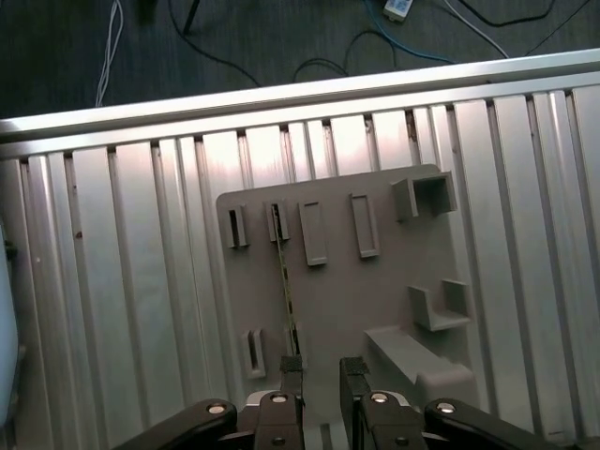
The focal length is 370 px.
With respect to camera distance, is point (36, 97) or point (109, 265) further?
point (36, 97)

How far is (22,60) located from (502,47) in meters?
1.592

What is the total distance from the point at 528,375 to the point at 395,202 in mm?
207

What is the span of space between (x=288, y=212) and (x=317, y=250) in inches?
1.69

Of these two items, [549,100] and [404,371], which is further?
[549,100]

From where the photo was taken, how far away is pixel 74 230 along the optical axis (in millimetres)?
338

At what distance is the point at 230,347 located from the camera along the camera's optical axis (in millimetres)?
335

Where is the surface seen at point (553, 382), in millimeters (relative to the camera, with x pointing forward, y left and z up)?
(345, -240, -142)

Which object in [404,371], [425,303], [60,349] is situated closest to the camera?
[404,371]

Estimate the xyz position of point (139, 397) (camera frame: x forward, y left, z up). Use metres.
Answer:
(0.330, 0.143, -0.150)

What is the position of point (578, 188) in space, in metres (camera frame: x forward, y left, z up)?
(0.352, -0.269, 0.040)

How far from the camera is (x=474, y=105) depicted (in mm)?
351

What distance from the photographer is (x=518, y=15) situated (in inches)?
49.76

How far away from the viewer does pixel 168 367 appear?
1.090ft

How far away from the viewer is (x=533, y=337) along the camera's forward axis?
0.345 meters

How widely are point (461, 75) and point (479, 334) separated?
0.244 metres

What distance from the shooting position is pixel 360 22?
4.017ft

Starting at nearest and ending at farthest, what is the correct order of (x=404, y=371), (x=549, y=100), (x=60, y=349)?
(x=404, y=371) < (x=60, y=349) < (x=549, y=100)

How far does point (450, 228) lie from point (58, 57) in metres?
1.369

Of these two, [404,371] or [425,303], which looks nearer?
[404,371]

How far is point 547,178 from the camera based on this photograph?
35.2cm

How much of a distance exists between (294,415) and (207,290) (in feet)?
0.822

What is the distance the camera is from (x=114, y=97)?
1186mm
